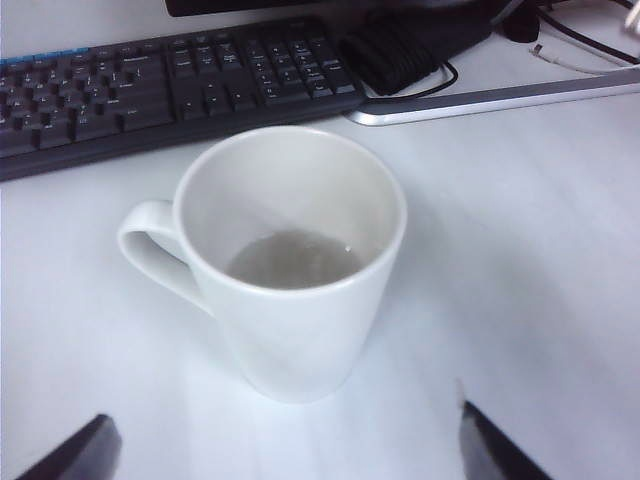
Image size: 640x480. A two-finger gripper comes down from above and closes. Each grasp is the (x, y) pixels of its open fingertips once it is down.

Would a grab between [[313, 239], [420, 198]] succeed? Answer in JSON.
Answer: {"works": true}

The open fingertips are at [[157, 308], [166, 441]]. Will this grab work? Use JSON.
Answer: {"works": false, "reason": "finger_hits_object"}

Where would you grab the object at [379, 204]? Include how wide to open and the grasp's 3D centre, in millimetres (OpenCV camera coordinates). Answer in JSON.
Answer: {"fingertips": [[194, 328], [412, 253]], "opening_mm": 90, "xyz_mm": [-7, 18, 175]}

